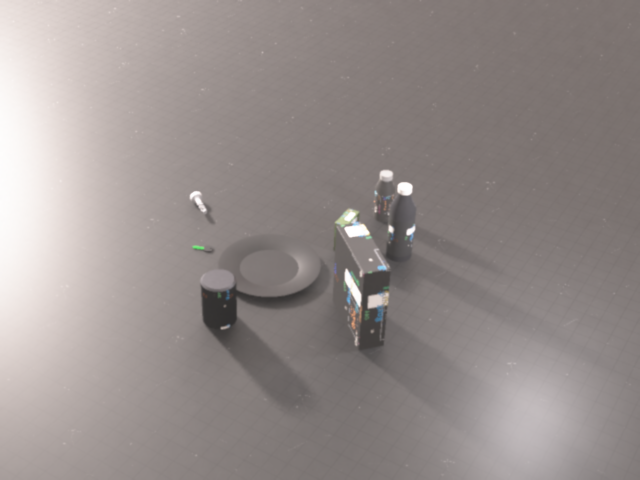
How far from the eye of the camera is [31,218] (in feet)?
7.782

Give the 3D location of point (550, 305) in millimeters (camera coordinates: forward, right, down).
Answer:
(2163, 510, 145)

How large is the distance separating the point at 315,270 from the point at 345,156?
531 mm

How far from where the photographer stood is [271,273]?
87.37 inches

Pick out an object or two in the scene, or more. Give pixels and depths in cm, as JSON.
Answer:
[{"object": "box", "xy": [361, 285], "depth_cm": 193.3}]

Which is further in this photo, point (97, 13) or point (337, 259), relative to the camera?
point (97, 13)

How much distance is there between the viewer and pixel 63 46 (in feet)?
10.346

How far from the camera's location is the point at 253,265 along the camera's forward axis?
7.353ft

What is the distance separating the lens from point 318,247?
231.2cm

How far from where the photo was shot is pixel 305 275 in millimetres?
2206

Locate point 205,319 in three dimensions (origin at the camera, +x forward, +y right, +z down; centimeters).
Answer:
(205.9, -24.1, 16.8)

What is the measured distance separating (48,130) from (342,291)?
111.2cm

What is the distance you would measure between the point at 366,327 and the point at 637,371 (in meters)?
0.562

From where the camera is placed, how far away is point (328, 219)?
7.898 ft

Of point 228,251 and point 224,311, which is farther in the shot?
point 228,251

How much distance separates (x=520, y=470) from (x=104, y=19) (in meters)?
2.238

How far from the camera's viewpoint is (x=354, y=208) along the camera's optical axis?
2450 mm

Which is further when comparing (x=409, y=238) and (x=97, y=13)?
(x=97, y=13)
